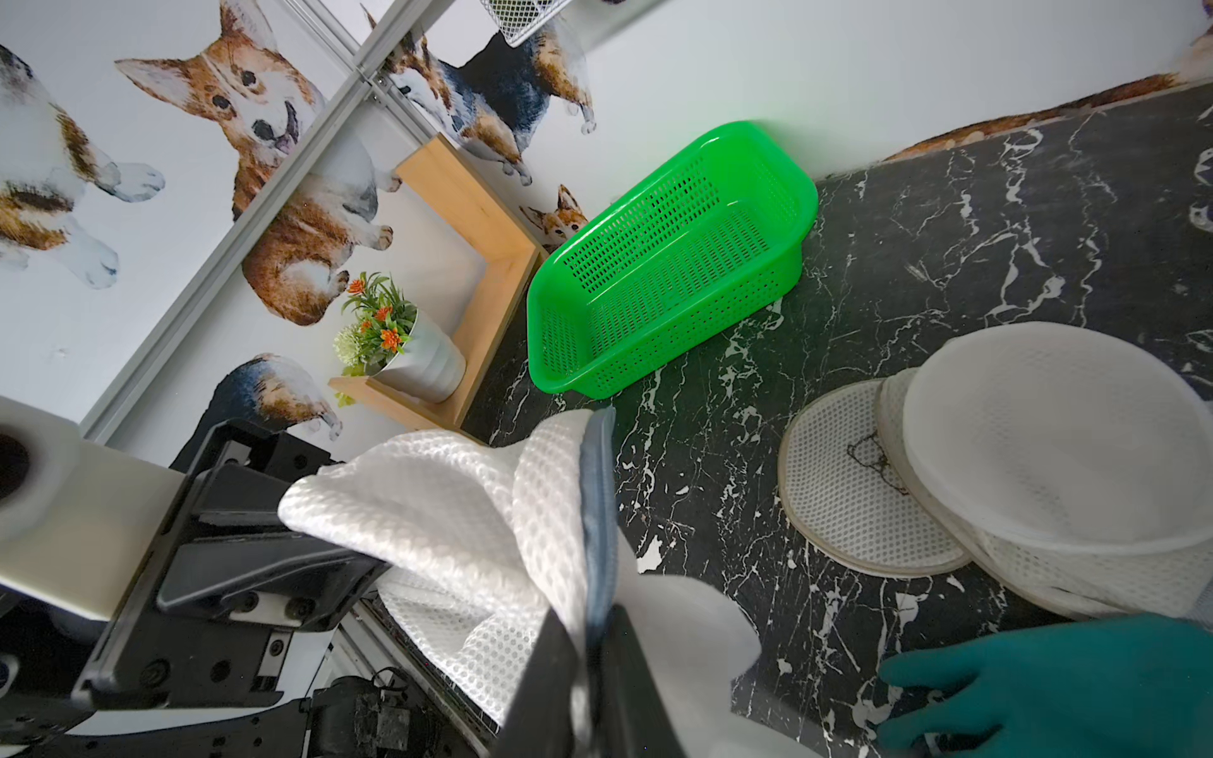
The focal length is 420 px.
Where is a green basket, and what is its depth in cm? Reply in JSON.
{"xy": [688, 254], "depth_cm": 63.2}
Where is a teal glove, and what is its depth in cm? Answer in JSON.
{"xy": [1084, 709], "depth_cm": 23.8}
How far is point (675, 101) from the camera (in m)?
0.573
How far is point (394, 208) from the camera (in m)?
0.765
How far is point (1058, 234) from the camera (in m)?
0.366
